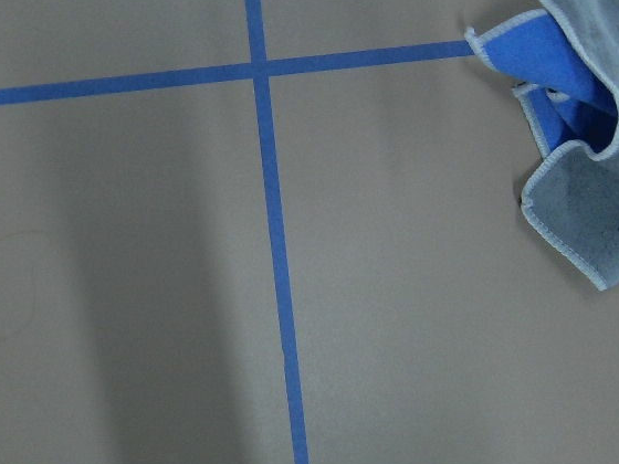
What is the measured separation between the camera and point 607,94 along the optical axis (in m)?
0.294

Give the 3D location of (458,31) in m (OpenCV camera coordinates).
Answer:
(0.096, -0.130, 0.328)

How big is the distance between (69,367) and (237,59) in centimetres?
24.1

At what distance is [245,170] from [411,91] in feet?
0.396

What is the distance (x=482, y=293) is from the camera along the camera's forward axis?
35.2 cm

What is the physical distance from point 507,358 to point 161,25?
323mm

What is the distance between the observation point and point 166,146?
33.6 centimetres

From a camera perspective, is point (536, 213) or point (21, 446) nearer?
point (536, 213)

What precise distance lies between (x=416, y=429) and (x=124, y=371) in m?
0.209

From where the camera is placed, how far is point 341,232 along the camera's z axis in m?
0.345

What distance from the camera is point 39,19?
1.064 ft

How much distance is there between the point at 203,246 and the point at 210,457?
0.152 meters

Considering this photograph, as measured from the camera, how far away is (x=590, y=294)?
35.3 cm

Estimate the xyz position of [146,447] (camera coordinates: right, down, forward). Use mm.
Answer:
(-116, 154, 366)

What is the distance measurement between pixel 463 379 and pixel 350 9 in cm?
26.1

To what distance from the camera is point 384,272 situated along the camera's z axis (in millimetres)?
349

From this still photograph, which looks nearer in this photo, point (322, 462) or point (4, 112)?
point (4, 112)

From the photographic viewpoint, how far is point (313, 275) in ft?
1.145

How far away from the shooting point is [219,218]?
1.126 feet

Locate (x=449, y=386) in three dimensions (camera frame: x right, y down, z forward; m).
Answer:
(0.098, 0.108, 0.361)

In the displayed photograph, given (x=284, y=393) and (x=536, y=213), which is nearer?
(x=536, y=213)
